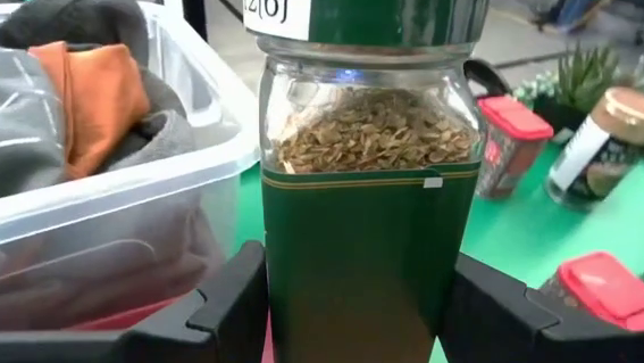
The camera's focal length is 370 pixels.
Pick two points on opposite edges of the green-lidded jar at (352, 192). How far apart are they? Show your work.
Actual size ≈ 4.0 cm
Endpoints: (262, 192), (473, 192)
Apparent size = 473 − 262 = 211 px
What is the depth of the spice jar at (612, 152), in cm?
33.0
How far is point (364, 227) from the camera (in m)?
0.071
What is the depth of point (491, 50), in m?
3.198
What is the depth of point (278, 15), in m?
0.058
